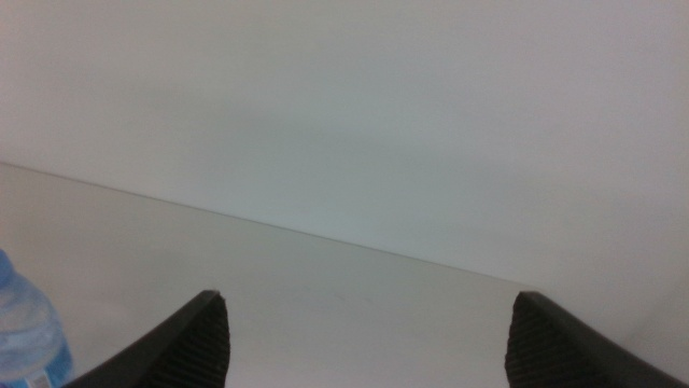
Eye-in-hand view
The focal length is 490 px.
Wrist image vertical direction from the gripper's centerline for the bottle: Down.
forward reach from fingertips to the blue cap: 188 millimetres.
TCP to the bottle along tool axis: 203 millimetres.
